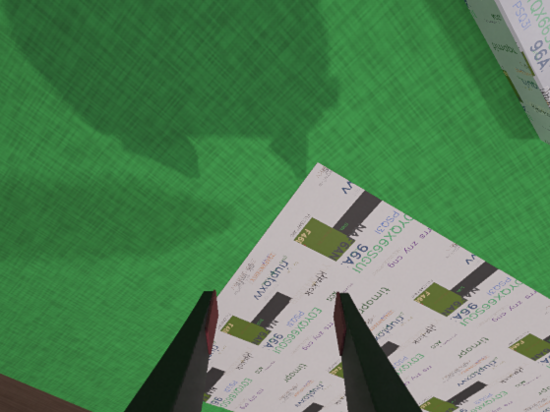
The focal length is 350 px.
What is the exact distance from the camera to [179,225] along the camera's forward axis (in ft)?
0.591

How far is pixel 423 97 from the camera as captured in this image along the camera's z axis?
0.475 feet

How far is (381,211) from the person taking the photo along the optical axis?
0.574ft

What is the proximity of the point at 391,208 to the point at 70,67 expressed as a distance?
156mm

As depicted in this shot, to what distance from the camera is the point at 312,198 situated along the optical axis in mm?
171

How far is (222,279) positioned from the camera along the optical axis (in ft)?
0.657

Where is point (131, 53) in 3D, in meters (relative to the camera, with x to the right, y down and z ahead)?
(-0.056, -0.060, 0.136)

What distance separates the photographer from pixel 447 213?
17.6cm

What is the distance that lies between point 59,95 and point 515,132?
0.197 meters

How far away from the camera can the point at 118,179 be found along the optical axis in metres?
0.166

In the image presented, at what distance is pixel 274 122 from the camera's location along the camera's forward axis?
15.1 cm

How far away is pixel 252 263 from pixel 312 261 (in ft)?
0.109

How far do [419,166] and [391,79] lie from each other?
44 millimetres

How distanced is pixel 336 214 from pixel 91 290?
0.149 metres

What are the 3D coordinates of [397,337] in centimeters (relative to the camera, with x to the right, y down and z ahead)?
(8.0, 8.6, 22.7)

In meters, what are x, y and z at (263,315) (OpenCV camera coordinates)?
(-0.007, 0.068, 0.216)

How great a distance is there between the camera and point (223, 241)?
186 mm
